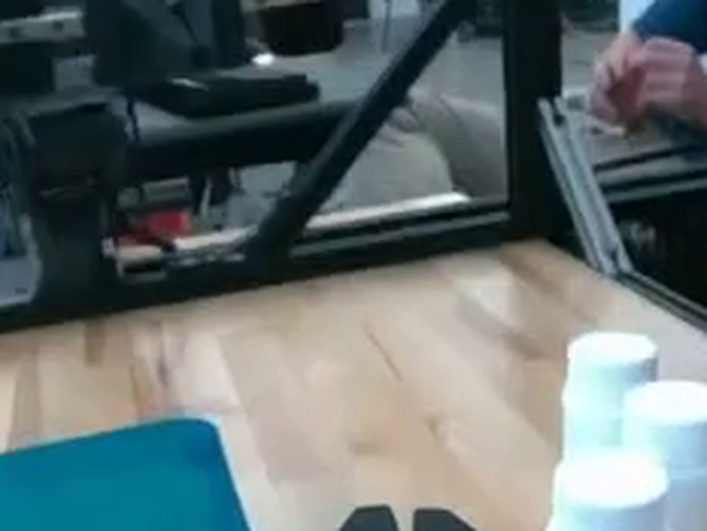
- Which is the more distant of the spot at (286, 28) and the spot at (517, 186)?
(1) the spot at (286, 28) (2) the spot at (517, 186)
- 2
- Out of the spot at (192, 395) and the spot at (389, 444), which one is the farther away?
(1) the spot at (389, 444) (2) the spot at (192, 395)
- 2
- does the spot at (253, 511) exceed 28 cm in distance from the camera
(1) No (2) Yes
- 2
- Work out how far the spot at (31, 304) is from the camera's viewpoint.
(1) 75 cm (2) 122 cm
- 1
